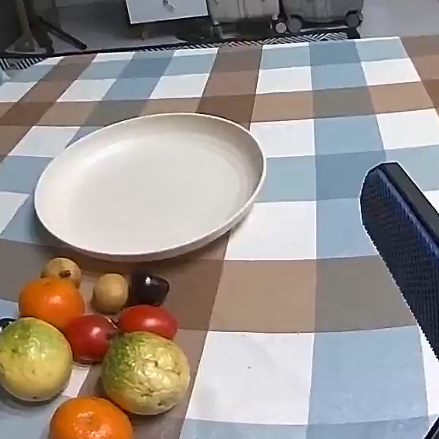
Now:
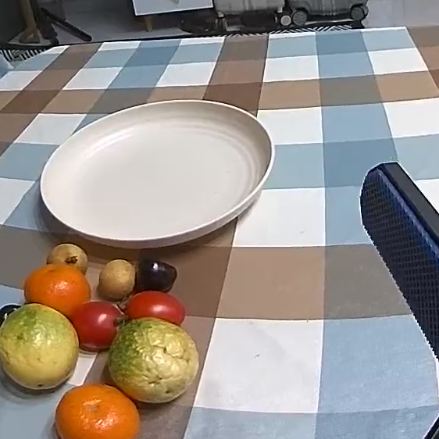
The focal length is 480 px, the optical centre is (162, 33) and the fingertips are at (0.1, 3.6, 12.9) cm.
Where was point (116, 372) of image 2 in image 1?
[109, 384]
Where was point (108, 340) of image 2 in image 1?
[101, 353]
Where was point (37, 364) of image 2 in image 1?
[31, 377]
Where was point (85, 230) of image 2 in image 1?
[79, 244]
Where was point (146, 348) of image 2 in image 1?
[138, 362]
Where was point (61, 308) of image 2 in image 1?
[55, 322]
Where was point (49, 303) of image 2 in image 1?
[43, 316]
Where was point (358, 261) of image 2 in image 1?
[350, 273]
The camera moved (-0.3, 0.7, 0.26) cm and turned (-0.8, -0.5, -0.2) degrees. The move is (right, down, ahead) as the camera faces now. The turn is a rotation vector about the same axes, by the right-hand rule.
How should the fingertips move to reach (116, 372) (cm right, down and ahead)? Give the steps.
Match in image 1: (109, 384)
Lens distortion: too large to triangulate
Depth ≈ 20.4 cm
Right of the camera ≈ -2.4 cm
Down from the camera ≈ 17.7 cm
From the fingertips = (right, down, depth) − fingertips = (-2.4, 17.7, 20.4) − (0.1, 3.6, 12.9) = (-2.5, 14.1, 7.5) cm
Would closing now pinch that exact spot? no
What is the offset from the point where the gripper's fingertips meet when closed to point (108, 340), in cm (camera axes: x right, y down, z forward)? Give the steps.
Match in image 1: (101, 353)
Lens distortion: too large to triangulate
Depth ≈ 24.6 cm
Right of the camera ≈ -3.3 cm
Down from the camera ≈ 18.6 cm
From the fingertips = (right, down, depth) − fingertips = (-3.3, 18.6, 24.6) − (0.1, 3.6, 12.9) = (-3.4, 15.0, 11.7) cm
Would closing now pinch that exact spot? no
